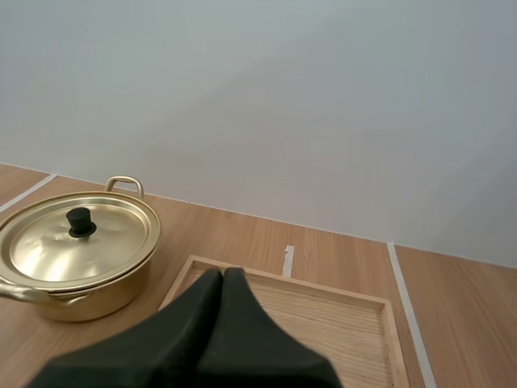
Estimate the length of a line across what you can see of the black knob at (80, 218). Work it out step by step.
Actual size ≈ 3.1 cm
Edges: (79, 208), (83, 236)
Apparent size = √((83 - 79)² + (236 - 208)²) = 28 px
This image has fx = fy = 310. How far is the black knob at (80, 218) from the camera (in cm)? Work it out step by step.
Depth = focal length · actual size / apparent size = 310 · 3.1 / 28 = 34.3 cm
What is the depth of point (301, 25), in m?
0.382
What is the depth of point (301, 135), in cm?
45.5
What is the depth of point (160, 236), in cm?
36.3
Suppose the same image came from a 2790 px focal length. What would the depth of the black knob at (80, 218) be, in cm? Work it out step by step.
Depth = focal length · actual size / apparent size = 2790 · 3.1 / 28 = 308.9 cm
